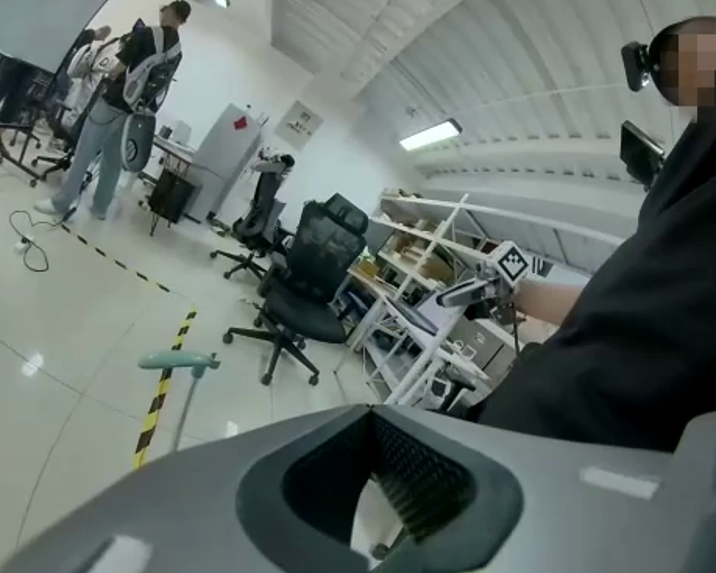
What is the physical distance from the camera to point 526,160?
86.94 inches

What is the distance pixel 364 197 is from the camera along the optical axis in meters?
3.815

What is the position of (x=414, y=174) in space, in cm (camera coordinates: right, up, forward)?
(102.5, 208.5, 406.0)

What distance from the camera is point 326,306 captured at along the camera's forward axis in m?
1.654

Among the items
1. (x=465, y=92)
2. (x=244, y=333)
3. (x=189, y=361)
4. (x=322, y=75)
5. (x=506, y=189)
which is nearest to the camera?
(x=189, y=361)

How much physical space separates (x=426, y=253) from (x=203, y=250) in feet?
7.644

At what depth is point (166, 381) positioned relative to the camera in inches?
32.91

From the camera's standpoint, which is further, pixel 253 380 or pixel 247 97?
pixel 247 97

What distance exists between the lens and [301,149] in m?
3.197

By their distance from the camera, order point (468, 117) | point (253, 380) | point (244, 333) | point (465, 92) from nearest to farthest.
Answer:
point (253, 380), point (244, 333), point (465, 92), point (468, 117)

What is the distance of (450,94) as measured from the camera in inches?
83.31

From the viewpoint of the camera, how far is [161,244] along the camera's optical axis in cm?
175.1

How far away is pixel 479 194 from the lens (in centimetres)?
294.4

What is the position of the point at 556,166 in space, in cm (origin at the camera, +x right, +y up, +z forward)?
(214.3, 133.1, 194.2)

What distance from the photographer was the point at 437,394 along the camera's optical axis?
1.232 metres

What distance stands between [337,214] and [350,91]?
2.984 meters

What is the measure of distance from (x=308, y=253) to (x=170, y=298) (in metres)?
0.962

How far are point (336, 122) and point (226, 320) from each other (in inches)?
129.95

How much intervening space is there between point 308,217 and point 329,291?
0.543 meters

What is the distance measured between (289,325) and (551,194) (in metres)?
2.820

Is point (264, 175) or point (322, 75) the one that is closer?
point (264, 175)

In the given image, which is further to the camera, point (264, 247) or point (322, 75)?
point (322, 75)

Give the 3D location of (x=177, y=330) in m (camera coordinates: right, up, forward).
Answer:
(-1.021, -0.241, 1.137)
